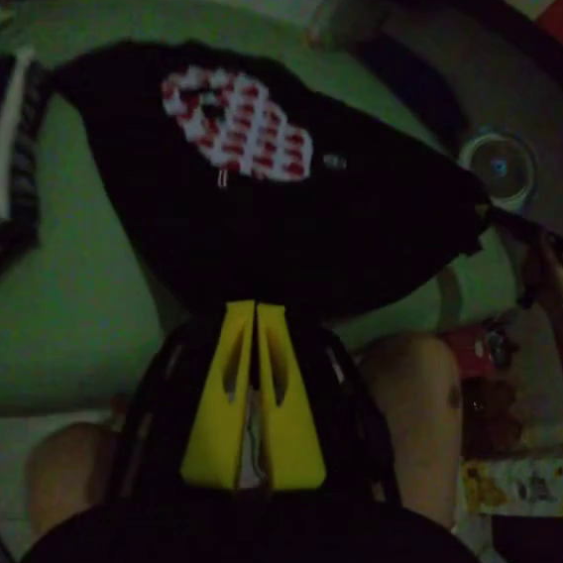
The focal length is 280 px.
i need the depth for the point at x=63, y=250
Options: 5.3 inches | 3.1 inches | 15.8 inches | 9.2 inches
15.8 inches
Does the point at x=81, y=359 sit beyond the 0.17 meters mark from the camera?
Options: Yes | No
Yes
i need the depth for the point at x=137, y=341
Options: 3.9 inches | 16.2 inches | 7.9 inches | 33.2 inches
16.2 inches
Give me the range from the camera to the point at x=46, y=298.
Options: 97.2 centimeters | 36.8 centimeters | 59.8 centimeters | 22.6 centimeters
36.8 centimeters
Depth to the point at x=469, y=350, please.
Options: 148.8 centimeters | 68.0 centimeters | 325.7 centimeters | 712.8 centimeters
148.8 centimeters
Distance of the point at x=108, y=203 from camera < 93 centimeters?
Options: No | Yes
Yes
